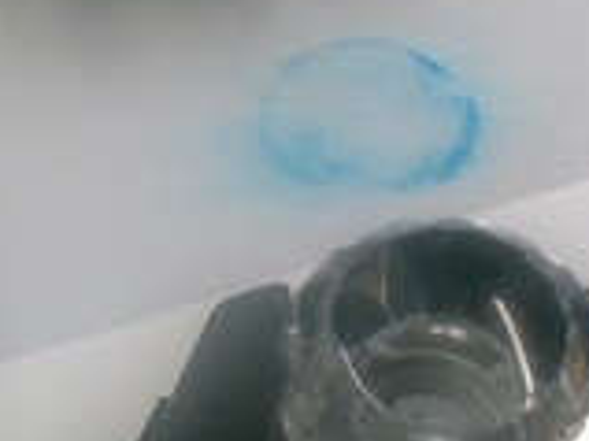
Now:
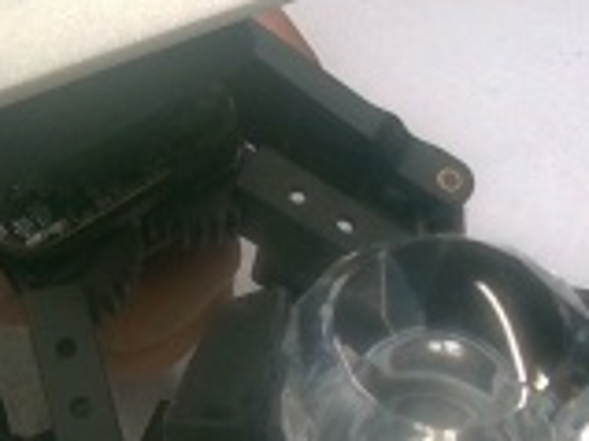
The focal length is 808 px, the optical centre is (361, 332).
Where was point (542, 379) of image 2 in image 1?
moved
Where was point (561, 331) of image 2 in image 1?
on the gripper
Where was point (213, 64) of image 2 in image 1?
out of view
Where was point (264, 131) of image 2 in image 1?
out of view
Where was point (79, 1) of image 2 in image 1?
out of view
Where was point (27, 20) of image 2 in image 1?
out of view
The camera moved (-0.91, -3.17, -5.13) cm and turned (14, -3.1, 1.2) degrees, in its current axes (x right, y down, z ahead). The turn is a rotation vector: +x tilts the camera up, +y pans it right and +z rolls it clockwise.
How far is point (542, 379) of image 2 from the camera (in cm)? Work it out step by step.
Same point in image 1: it moved, so can't triangulate
Estimated depth ≈ 8.3 cm
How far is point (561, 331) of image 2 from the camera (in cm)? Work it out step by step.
Same point in image 1: it moves with the camera, so can't triangulate
Estimated depth ≈ 8.5 cm
